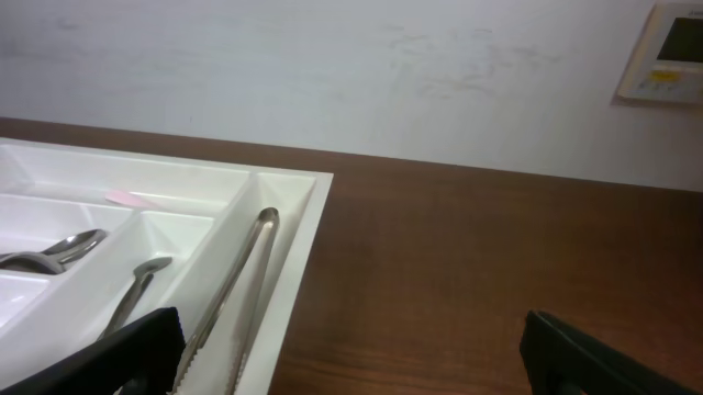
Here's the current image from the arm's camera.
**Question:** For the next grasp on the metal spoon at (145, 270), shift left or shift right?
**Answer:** left

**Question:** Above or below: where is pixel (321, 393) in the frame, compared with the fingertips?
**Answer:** below

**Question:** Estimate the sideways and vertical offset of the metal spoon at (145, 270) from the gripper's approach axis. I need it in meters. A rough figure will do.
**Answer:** 0.20 metres left, 0.14 metres down

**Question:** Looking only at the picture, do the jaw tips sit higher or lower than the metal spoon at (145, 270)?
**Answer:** lower

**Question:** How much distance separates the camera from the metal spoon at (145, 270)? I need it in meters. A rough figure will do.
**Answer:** 0.34 metres

